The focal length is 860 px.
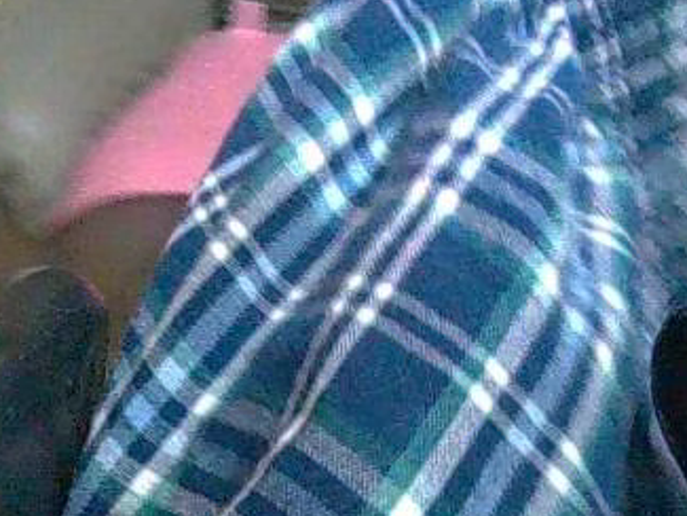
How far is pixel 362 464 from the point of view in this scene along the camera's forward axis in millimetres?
83

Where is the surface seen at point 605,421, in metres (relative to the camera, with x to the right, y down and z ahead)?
(0.029, 0.018, 0.096)

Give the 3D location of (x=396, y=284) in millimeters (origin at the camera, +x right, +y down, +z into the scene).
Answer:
(6, 3, 94)

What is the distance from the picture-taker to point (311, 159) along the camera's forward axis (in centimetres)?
10.7

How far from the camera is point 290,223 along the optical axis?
0.341ft

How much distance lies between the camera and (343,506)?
8.2 centimetres

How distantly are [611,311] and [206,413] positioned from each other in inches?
1.93

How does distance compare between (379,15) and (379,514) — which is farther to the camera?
(379,15)

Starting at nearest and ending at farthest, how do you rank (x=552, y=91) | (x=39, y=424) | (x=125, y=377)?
1. (x=39, y=424)
2. (x=125, y=377)
3. (x=552, y=91)

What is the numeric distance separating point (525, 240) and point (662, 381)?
0.070 feet

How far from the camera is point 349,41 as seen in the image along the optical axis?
0.114 meters

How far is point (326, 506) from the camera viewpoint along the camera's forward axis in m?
0.082

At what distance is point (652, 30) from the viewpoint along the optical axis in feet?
0.459

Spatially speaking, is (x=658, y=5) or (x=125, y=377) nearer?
(x=125, y=377)

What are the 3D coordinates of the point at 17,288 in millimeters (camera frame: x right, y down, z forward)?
(-33, 3, 88)

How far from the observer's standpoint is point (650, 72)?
0.464 ft

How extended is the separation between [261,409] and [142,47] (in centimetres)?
88.0

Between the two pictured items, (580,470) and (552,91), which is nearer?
(580,470)

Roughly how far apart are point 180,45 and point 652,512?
93.3cm

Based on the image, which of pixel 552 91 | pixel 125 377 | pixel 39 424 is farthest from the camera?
pixel 552 91

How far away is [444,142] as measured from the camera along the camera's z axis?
106 millimetres

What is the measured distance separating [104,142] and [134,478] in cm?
78.2
